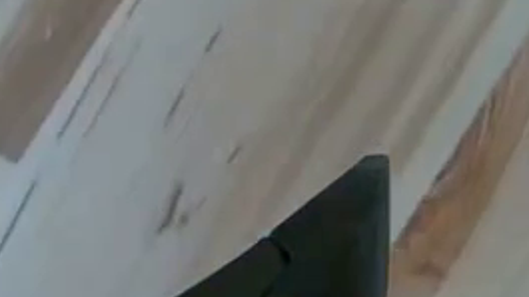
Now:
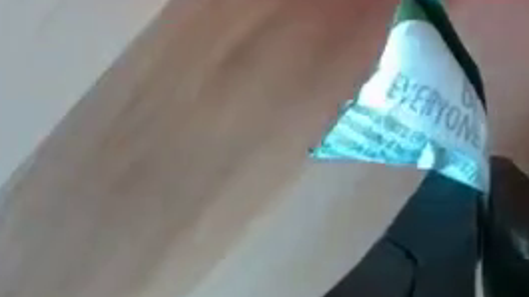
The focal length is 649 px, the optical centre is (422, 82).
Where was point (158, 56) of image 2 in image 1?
out of view
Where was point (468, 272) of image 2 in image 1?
on the gripper
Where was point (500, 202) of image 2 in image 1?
on the gripper
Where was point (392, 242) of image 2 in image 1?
on the gripper
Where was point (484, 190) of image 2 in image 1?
on the gripper
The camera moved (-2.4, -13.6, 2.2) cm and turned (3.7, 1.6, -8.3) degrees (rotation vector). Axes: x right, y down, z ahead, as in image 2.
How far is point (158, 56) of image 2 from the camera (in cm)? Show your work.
Match in image 1: out of view, so can't triangulate
Depth by eye ≈ 13.4 cm
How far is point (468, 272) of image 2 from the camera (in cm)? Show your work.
Match in image 1: it moves with the camera, so can't triangulate
Depth by eye ≈ 6.9 cm
